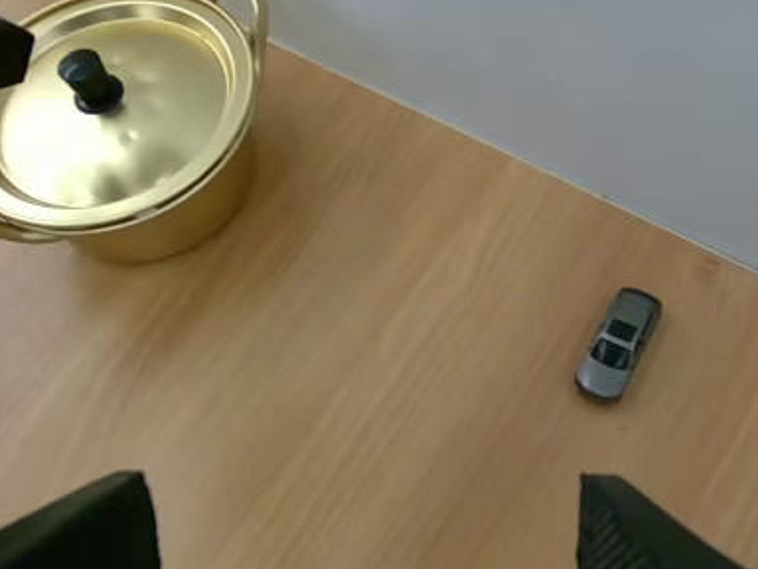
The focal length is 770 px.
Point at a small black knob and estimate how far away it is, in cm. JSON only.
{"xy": [99, 91], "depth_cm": 40.5}
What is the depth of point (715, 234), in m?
0.43
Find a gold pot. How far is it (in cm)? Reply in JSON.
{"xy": [125, 161], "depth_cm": 40.3}
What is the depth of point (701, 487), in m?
0.38
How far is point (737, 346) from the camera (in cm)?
41.5
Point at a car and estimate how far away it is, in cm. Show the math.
Position in the image: (603, 376)
Edge pixels: (592, 397), (644, 293)
Apparent size = √((644 - 592)² + (397 - 293)²) = 116 px
Actual size ≈ 6.3 cm
Depth = focal length × actual size / apparent size = 770 × 6.3 / 116 = 41.8 cm
